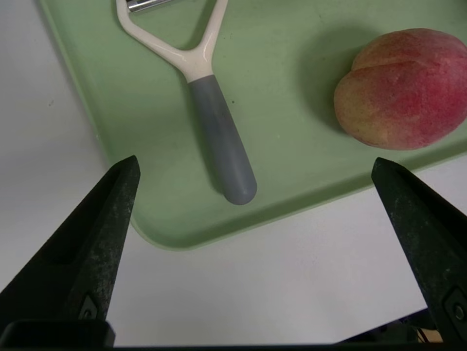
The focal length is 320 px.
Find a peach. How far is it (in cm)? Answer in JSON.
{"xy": [406, 87], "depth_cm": 15.6}
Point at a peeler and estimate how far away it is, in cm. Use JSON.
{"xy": [219, 136], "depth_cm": 19.7}
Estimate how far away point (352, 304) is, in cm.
27.2
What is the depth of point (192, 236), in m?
0.229
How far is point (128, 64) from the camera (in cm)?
19.6
